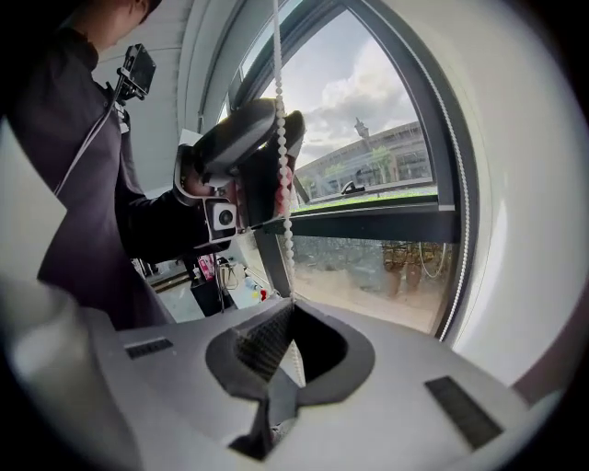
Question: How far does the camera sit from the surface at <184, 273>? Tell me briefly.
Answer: 126.1 in or so.

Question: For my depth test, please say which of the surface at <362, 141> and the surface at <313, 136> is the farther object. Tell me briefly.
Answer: The surface at <313, 136>, by depth.

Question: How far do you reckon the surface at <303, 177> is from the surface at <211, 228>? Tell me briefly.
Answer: My estimate is 32.8 in.

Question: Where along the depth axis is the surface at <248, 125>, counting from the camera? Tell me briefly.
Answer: Somewhere near 3.0 in.

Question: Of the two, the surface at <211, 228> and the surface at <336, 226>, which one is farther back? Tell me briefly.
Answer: Farther: the surface at <336, 226>

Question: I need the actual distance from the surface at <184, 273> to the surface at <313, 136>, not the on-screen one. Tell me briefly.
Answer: Just about 172.1 in.

